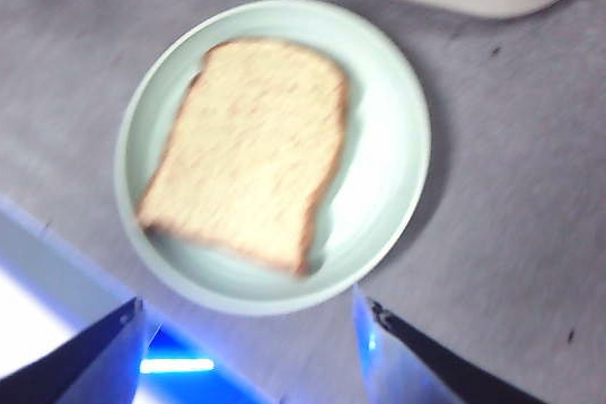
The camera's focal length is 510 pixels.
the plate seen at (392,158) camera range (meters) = 0.302
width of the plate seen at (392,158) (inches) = 7.9
